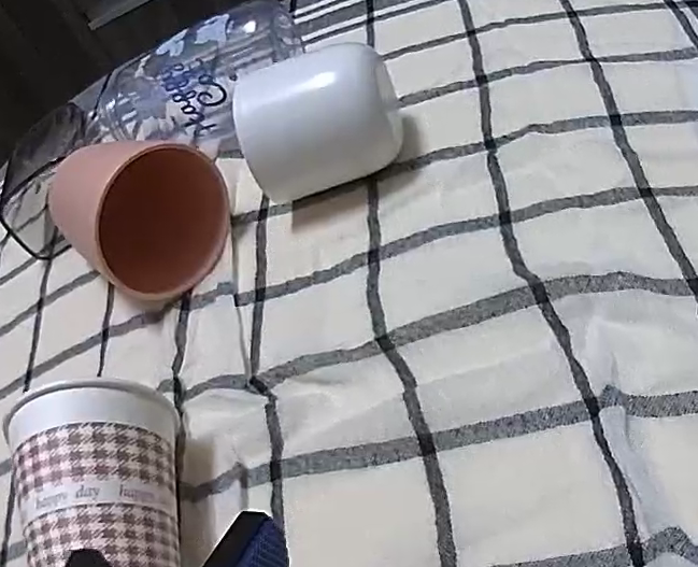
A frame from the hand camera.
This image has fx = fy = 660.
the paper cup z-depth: 201 millimetres.
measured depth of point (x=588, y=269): 237 millimetres.
